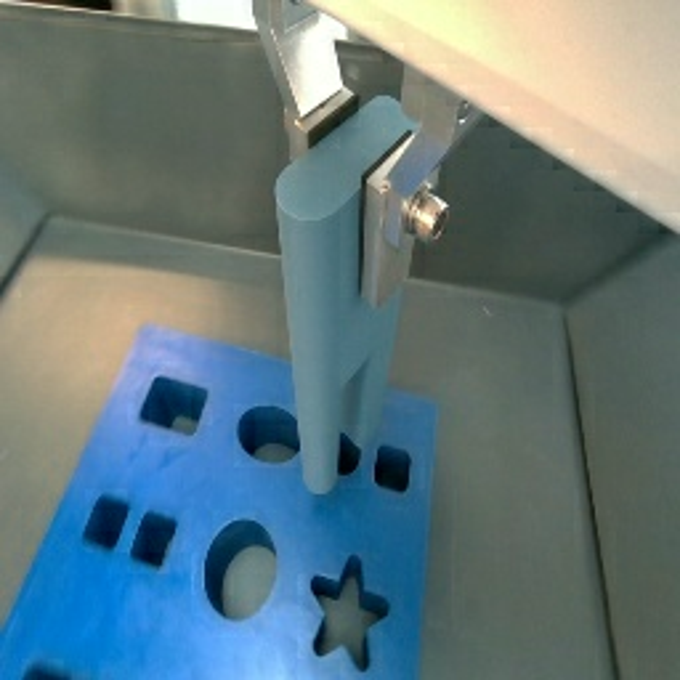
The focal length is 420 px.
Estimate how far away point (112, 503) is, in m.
0.26
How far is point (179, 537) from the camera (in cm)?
25.2
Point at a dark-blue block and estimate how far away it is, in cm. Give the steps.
Pixel: (173, 479)
Edges: (61, 501), (427, 528)
Size in pixels = sqrt((427 - 61)**2 + (528 - 501)**2) = 367 px
Actual size ~ 23.0 cm
Depth = focal length * actual size / size in pixels = 420 * 23.0 / 367 = 26.3 cm
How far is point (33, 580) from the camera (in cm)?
24.0
